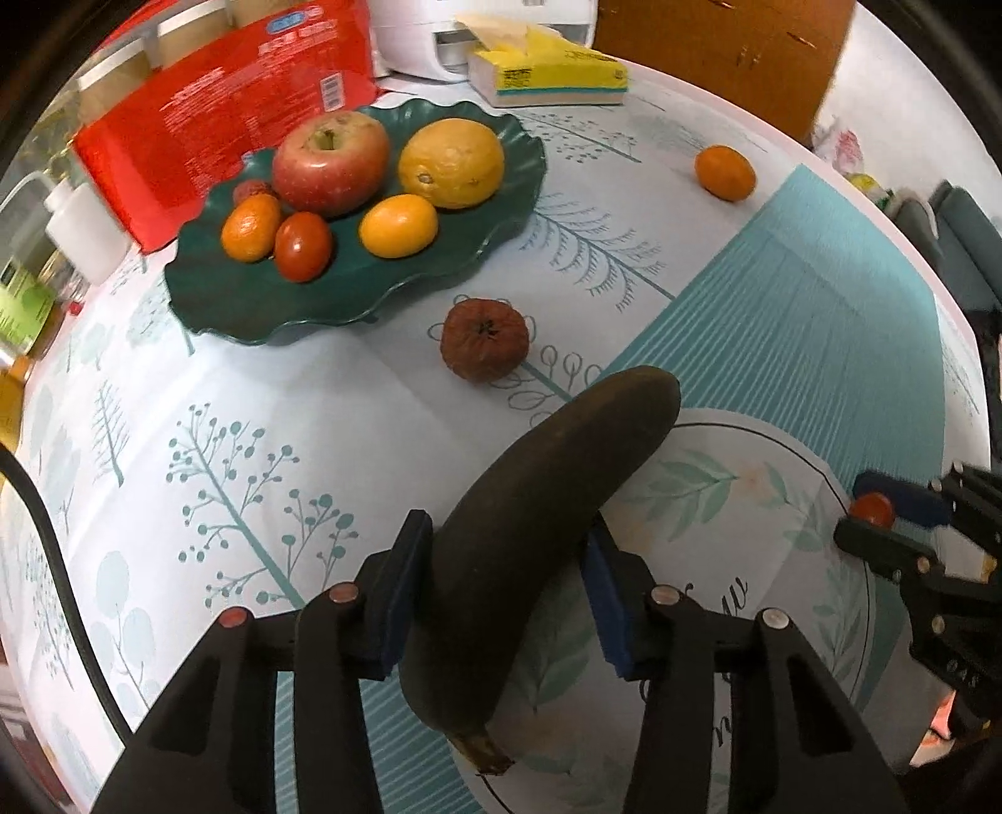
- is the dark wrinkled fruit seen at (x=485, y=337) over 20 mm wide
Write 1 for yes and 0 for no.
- 1
